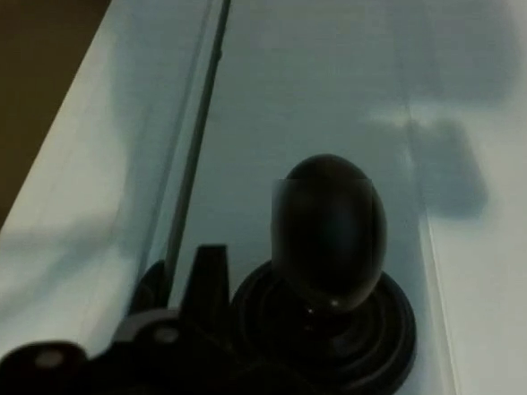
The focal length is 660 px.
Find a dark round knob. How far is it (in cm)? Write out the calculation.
Pixel: (328, 218)
Opposite edges: (272, 234), (384, 234)
Span in pixels = 384 - 272 = 112 px
True span: about 3.3 cm
Distance = focal length * true span / span in pixels = 660 * 3.3 / 112 = 19.4 cm
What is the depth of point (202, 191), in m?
0.283
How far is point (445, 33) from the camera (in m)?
0.378
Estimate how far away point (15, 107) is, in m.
0.332
